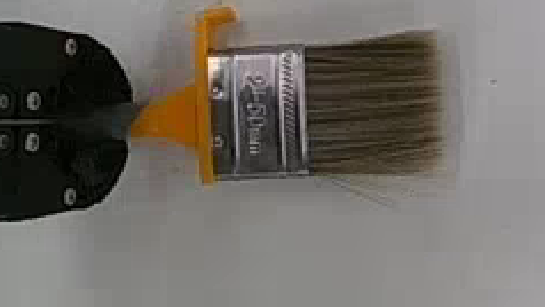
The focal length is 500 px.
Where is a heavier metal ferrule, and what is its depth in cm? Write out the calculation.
Position in the image: (257, 90)
Opposite edges: (255, 49), (261, 175)
Apparent size = √((261 − 255)² + (175 − 49)²) = 126 px
Physical size ≈ 4.6 cm
Depth = focal length × physical size / apparent size = 500 × 4.6 / 126 = 18.3 cm
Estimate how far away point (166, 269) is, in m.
0.21
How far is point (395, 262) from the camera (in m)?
0.22
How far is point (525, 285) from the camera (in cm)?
22.3
